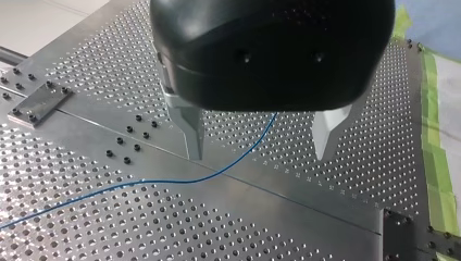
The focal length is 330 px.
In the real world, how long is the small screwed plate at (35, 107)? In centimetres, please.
It's 9.8 centimetres long.
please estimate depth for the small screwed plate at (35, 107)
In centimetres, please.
Looks like 55.1 centimetres.
